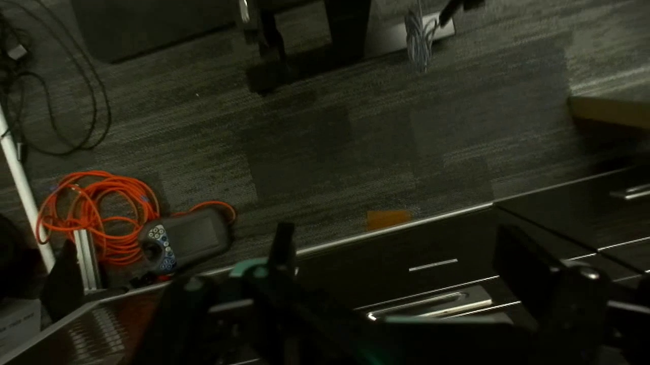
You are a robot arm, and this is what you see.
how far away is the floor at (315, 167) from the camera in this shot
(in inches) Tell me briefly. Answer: The floor at (315, 167) appears at a camera distance of 47.7 inches.
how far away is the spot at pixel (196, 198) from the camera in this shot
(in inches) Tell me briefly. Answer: The spot at pixel (196, 198) appears at a camera distance of 49.9 inches.
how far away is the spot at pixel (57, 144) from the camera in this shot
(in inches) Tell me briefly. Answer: The spot at pixel (57, 144) appears at a camera distance of 51.2 inches.
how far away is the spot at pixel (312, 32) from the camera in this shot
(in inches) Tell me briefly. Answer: The spot at pixel (312, 32) appears at a camera distance of 44.9 inches.
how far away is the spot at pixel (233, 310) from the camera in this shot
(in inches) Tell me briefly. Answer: The spot at pixel (233, 310) appears at a camera distance of 4.4 inches.
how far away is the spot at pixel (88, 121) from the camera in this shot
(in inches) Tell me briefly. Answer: The spot at pixel (88, 121) appears at a camera distance of 50.3 inches.
